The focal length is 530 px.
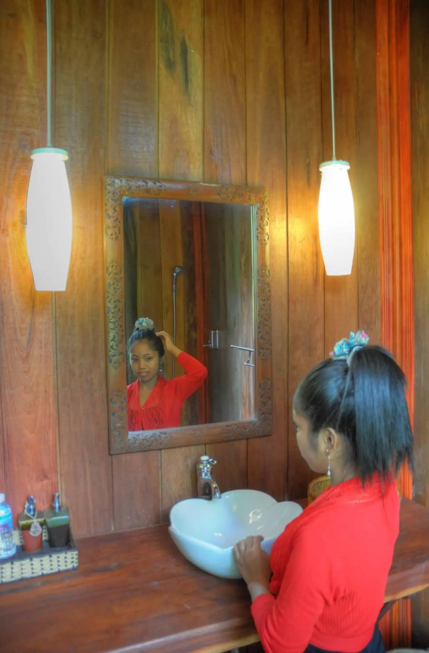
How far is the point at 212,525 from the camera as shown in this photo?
4.87 ft

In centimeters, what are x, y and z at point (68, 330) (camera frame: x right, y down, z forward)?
(-39, 1, 143)

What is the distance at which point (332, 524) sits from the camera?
0.96 meters

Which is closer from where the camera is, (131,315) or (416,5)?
(131,315)

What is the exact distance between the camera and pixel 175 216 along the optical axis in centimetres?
151

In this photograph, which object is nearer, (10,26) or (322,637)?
(322,637)

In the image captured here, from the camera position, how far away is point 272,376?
1667mm

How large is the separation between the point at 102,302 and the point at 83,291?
0.06 meters

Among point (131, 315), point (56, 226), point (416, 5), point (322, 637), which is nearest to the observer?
point (322, 637)

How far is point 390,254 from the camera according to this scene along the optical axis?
1.79 m

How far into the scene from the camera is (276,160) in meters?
1.64

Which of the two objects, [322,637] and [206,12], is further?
[206,12]

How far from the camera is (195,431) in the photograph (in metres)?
1.56

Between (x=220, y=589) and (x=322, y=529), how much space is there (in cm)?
41

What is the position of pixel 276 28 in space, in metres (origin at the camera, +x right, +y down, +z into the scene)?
(0.19, -0.91, 1.62)

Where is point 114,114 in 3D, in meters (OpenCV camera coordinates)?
(-0.27, -0.58, 1.45)

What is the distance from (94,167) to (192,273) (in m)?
0.39

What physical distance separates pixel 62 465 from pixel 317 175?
1165 millimetres

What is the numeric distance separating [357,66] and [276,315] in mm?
863

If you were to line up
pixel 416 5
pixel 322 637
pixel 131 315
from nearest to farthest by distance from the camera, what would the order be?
pixel 322 637, pixel 131 315, pixel 416 5

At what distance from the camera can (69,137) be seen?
1404 mm

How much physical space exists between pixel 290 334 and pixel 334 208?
41 cm

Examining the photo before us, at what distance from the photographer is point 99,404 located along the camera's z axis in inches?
57.7
